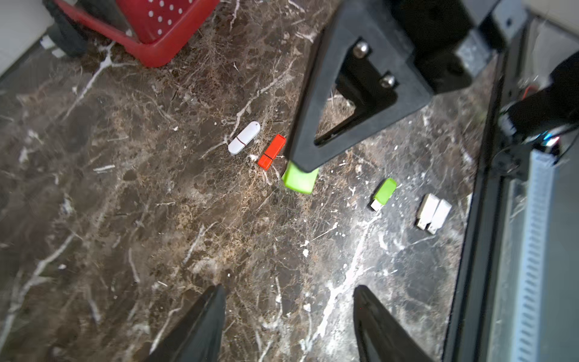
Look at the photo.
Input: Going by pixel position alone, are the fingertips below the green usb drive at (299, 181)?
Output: Yes.
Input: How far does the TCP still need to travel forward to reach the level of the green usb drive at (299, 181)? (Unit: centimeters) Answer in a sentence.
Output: The gripper's remaining advance to be level with the green usb drive at (299, 181) is 4.8 centimeters.
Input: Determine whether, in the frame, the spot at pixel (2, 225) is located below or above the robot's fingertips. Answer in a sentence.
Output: The spot at pixel (2, 225) appears above the robot's fingertips in the frame.
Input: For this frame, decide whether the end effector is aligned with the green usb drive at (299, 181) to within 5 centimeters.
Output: Yes.
